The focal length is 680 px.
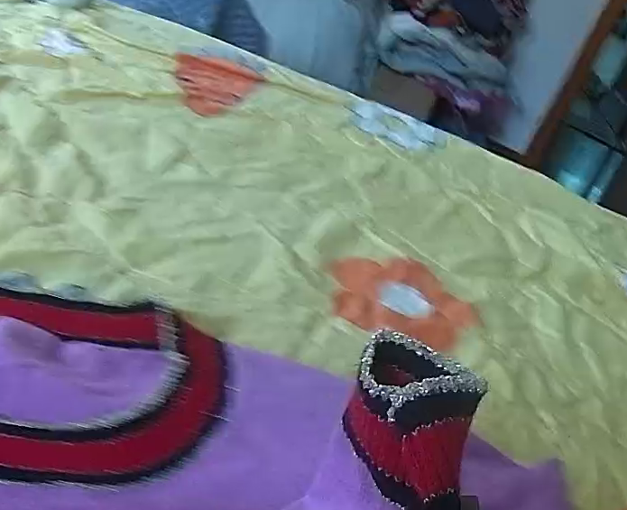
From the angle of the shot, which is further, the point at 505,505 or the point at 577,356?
the point at 577,356

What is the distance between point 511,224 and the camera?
571 millimetres

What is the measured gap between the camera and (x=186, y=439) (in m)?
0.266

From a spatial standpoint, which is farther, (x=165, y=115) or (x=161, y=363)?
(x=165, y=115)

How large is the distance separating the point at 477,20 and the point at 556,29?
18.97 inches

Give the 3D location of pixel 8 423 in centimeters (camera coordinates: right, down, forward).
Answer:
(-12.4, 6.1, 24.3)

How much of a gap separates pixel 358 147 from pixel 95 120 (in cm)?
23.8

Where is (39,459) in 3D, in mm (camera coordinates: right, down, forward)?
(-108, 72, 235)

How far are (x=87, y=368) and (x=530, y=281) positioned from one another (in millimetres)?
343

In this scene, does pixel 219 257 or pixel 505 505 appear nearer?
pixel 505 505

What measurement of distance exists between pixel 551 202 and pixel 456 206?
147 millimetres

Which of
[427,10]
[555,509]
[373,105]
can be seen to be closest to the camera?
[555,509]

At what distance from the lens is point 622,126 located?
3894 millimetres

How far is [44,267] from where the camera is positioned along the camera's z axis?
337 millimetres

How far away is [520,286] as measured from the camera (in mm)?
483

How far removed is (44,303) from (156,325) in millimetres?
58

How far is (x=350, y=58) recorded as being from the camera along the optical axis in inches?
76.13

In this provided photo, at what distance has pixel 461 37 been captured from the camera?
6.477 ft

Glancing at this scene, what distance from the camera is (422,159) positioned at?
0.635 meters

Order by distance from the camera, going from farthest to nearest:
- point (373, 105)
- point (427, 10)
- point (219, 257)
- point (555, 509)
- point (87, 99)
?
point (427, 10), point (373, 105), point (87, 99), point (219, 257), point (555, 509)

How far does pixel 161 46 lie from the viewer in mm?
677

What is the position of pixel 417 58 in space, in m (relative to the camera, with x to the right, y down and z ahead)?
(0.297, -0.609, 1.998)

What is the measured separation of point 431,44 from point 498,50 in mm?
251
